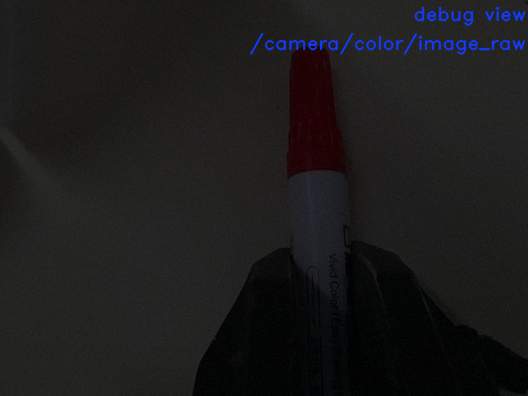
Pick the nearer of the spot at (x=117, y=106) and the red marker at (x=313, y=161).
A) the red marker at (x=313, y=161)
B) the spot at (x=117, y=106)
A
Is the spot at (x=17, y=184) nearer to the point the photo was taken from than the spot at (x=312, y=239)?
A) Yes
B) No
B
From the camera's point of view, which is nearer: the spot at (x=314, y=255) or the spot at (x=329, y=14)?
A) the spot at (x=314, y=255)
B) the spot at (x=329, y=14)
A
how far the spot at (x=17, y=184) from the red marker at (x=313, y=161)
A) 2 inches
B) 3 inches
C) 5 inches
B
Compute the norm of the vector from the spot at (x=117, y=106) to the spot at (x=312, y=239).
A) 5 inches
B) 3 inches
B
